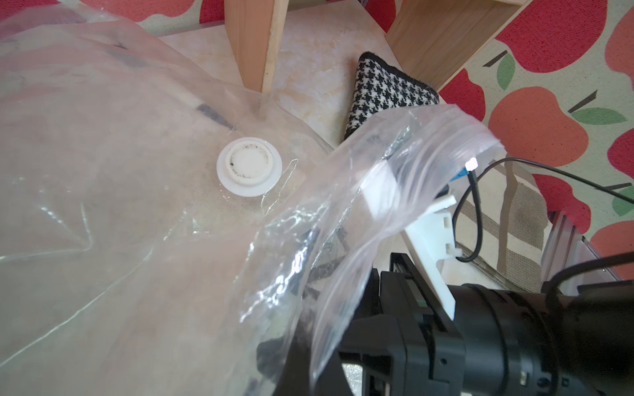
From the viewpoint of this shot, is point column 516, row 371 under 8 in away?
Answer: Yes
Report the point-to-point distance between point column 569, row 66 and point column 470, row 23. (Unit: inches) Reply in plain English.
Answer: That's roughly 8.6 in.
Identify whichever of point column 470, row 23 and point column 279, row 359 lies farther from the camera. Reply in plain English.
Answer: Point column 470, row 23 is further.
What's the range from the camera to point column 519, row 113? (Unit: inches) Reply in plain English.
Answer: Somewhere near 19.5 in.
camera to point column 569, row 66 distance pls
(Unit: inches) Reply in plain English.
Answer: Approximately 16.3 in.
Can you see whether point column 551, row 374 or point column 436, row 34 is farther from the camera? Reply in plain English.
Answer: I think point column 436, row 34.
